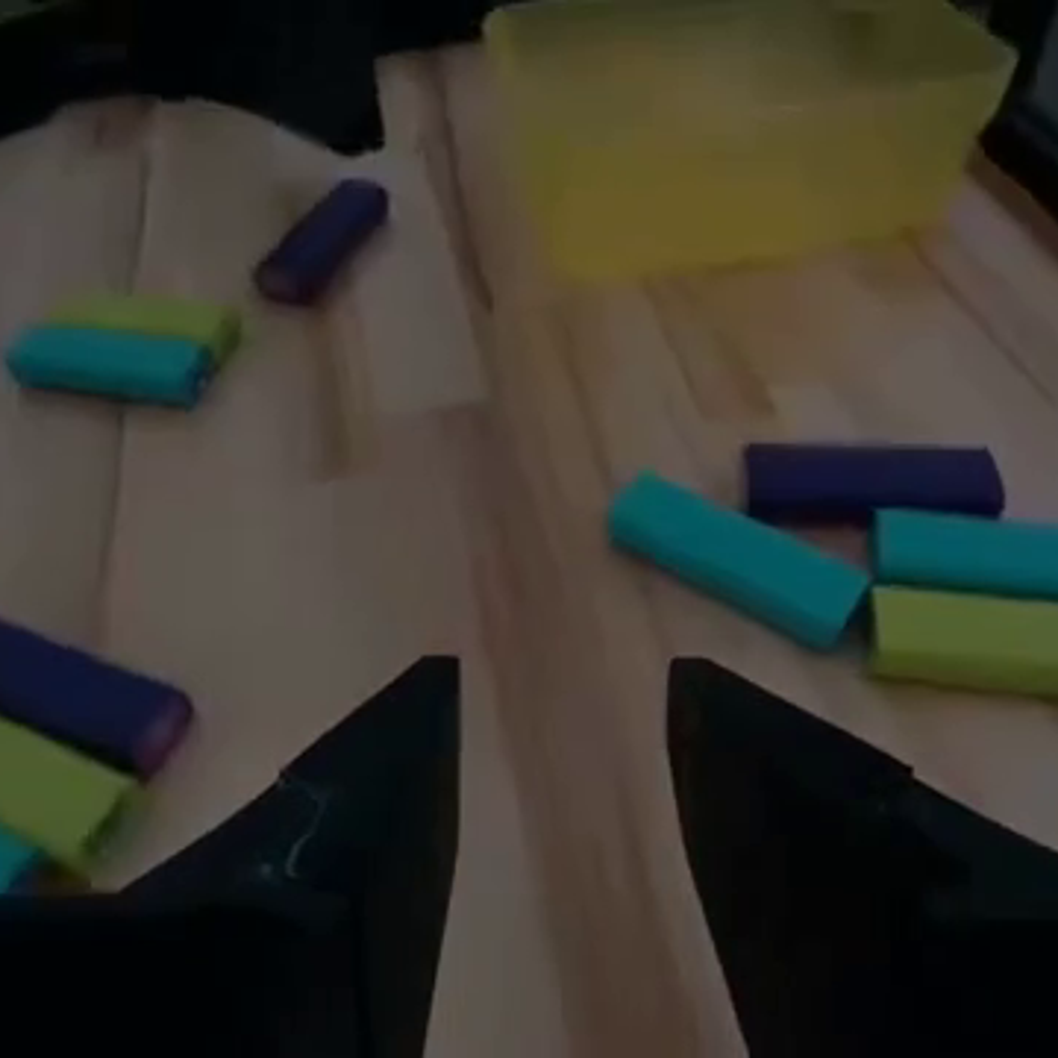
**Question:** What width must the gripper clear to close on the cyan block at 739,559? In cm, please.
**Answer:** 2.4 cm

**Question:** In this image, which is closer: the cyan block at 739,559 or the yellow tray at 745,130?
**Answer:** the cyan block

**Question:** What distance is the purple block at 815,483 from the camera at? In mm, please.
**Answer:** 291 mm

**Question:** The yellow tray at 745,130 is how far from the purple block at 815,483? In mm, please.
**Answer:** 140 mm

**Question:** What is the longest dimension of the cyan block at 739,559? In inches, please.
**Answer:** 3.0 in

